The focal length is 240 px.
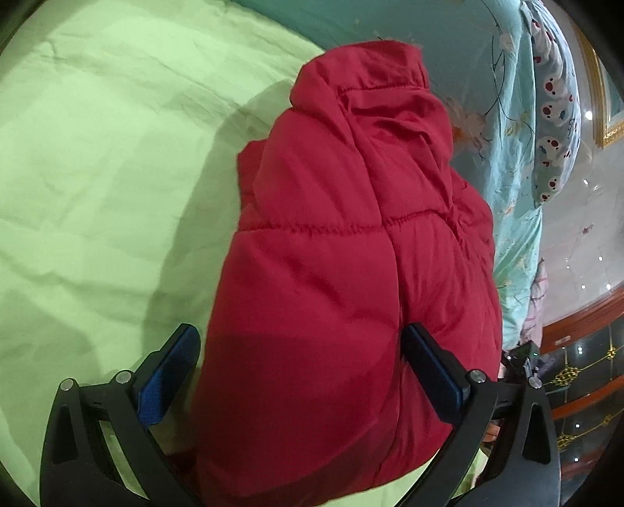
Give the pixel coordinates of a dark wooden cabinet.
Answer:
(577, 370)

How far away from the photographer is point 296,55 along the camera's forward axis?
18.0 centimetres

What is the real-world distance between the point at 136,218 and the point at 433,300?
151 millimetres

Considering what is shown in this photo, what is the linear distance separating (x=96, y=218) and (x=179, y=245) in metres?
0.044

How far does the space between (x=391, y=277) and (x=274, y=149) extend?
0.230ft

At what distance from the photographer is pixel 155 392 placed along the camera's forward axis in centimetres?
6.2

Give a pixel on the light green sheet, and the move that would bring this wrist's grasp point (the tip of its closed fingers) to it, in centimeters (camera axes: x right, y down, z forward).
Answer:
[97,195], offset (-9.2, -6.2, -5.2)

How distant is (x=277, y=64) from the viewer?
0.172 meters

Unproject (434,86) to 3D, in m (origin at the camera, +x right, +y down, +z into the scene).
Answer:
(0.167, -0.212, 0.212)

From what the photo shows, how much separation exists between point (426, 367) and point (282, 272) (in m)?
0.069

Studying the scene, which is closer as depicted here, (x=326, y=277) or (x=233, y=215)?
(x=326, y=277)

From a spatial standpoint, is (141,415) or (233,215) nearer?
(141,415)

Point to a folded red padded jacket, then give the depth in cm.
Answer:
(331, 273), 8.0 cm

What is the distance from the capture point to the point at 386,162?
3.96 inches

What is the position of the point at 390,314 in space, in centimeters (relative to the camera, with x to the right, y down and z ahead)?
(3.6, 2.3, 9.1)

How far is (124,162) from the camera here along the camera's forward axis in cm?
8.9

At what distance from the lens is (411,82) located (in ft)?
0.364

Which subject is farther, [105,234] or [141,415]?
[105,234]

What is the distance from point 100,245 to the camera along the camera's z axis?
77 mm

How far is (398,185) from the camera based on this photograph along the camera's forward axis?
10.0 centimetres
